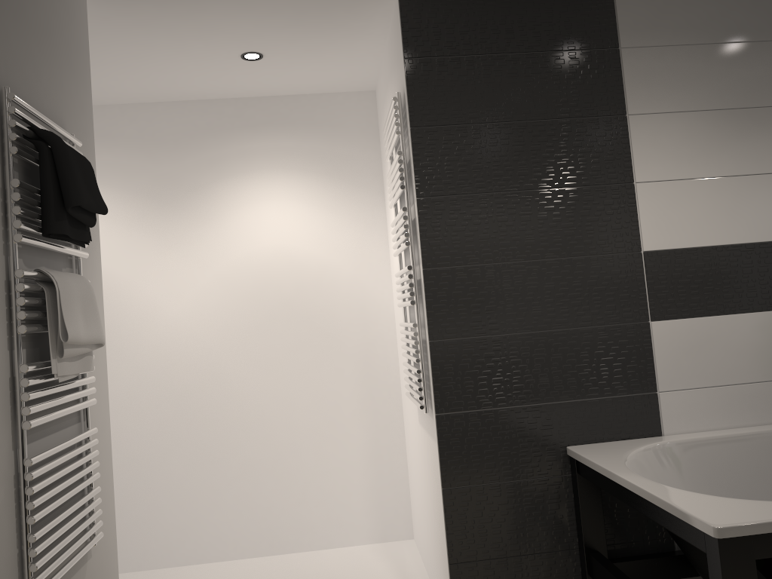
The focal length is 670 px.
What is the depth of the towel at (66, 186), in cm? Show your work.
Edge pixels: (59, 137), (77, 244)
True size: about 31.4 cm
Apparent size = sqrt((77 - 59)^2 + (244 - 137)^2) = 109 px
Depth = focal length * true size / apparent size = 670 * 31.4 / 109 = 193.0 cm
